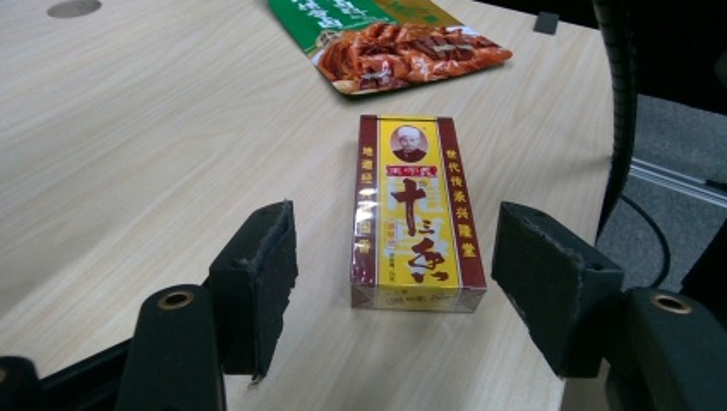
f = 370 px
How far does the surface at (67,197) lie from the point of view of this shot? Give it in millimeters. 218
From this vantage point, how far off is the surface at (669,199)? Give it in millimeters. 1118
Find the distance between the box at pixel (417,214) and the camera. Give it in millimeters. 182
